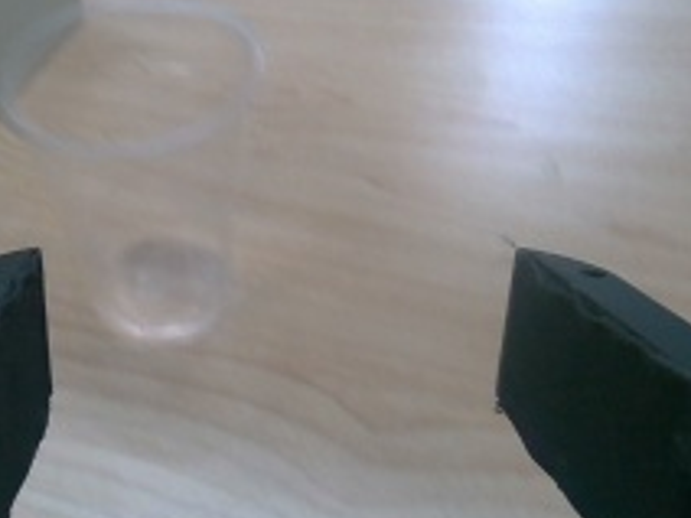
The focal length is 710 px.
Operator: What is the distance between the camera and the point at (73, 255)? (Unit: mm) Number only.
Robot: 254
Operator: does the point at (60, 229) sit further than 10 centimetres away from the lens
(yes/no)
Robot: yes
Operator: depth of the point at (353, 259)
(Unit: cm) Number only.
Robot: 26.6
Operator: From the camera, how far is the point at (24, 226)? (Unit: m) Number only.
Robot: 0.261
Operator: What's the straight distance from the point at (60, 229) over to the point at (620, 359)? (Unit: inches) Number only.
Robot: 9.0
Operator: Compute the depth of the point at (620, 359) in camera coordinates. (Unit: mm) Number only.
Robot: 82
